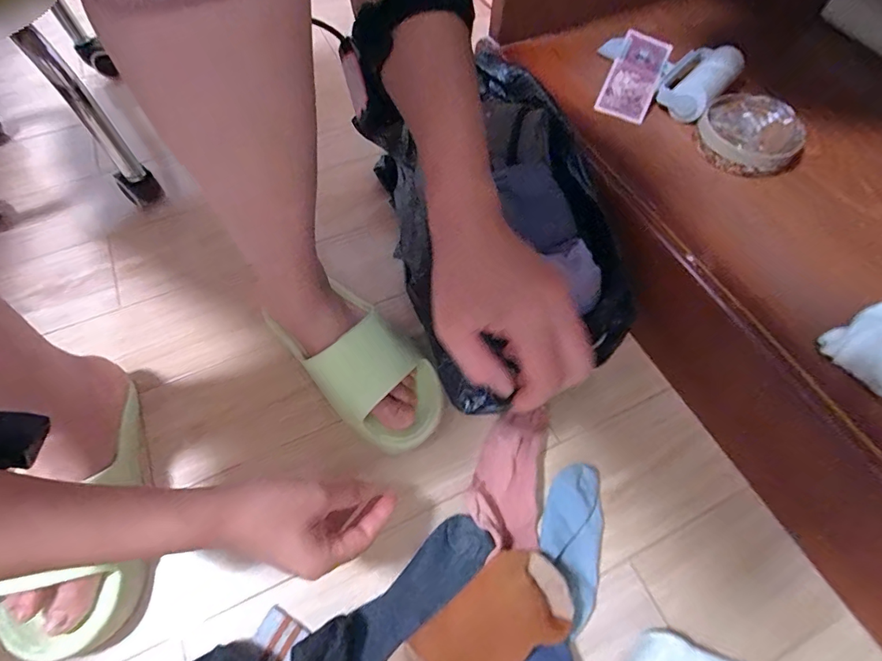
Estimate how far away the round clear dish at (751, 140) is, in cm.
48.5
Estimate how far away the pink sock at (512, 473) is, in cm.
44.8
